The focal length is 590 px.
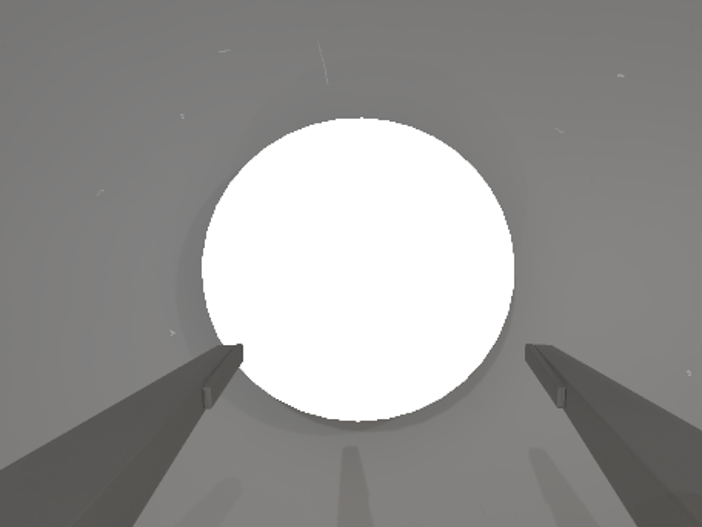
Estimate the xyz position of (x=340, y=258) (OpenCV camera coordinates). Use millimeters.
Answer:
(-5, -3, 284)

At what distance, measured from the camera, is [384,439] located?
267 mm

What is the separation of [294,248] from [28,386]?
0.437 ft

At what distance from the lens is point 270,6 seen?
12.72 inches

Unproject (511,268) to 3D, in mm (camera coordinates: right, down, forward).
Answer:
(73, 2, 264)

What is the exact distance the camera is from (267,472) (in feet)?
0.869

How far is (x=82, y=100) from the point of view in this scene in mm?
310

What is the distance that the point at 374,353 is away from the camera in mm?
271

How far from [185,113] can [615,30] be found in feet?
0.780

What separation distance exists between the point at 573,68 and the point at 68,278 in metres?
0.279

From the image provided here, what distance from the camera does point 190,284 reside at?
0.286m

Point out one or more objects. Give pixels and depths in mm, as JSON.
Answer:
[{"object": "plate", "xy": [359, 268], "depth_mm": 282}]

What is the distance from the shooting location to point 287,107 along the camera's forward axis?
30.8 cm

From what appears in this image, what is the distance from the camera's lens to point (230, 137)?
0.304m
